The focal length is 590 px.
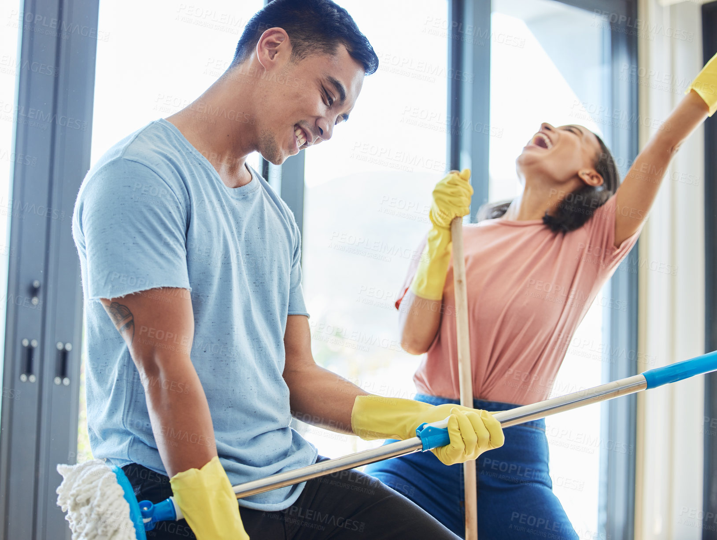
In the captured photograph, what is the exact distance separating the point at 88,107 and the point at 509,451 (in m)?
1.31

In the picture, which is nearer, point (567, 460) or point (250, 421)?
point (250, 421)

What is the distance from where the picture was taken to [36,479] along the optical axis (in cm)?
134

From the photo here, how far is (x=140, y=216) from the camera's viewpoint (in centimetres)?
78

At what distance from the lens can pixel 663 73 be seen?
2.35 metres

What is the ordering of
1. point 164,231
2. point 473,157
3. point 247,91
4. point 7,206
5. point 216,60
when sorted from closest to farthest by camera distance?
point 164,231, point 247,91, point 7,206, point 216,60, point 473,157

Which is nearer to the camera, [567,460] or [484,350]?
[484,350]

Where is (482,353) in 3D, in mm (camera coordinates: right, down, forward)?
(314, 213, 1493)

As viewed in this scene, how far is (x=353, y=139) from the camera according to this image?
6.07ft

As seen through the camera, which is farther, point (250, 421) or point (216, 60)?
point (216, 60)

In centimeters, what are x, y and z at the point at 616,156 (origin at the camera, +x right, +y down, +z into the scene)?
(105, -46, 238)

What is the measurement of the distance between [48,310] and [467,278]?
3.39ft

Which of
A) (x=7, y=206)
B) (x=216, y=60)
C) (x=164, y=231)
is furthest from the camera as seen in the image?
(x=216, y=60)

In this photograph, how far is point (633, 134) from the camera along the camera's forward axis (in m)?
2.39

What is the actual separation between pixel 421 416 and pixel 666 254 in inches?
66.4

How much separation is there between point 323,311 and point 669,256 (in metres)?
1.44

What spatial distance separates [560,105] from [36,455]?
2061mm

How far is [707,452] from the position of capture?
92.0 inches

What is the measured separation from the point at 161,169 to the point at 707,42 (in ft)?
8.27

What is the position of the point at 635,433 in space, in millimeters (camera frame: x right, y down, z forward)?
(1093, 645, 2316)

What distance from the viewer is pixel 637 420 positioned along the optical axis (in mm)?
2314

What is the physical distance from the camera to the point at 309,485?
976 millimetres

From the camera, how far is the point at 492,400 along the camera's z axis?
4.79 feet
